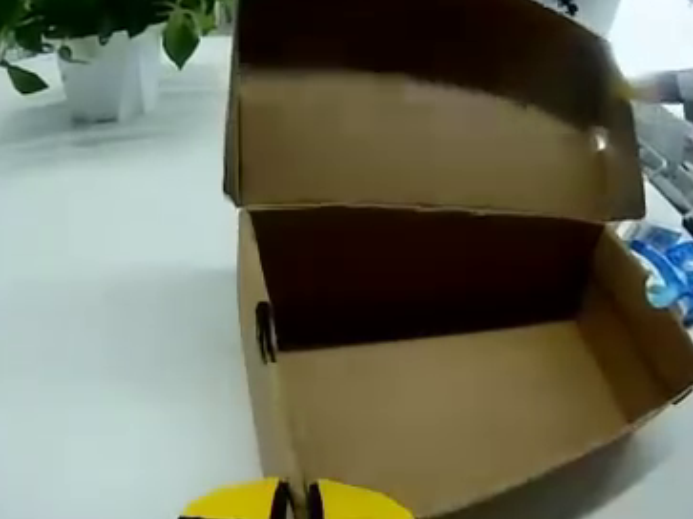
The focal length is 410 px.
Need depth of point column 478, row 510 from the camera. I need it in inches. The camera is 7.4 in from point column 478, row 510.
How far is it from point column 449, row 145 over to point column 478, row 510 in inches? 8.8 in
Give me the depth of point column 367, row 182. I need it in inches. It's 9.2 in away.
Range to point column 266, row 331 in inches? About 5.8 in from the camera.
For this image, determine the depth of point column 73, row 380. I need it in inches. The camera is 7.6 in from point column 73, row 380.
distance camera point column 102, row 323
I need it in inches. Roughly 9.0 in from the viewpoint.
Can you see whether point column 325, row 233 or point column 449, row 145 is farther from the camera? Point column 449, row 145, by depth.
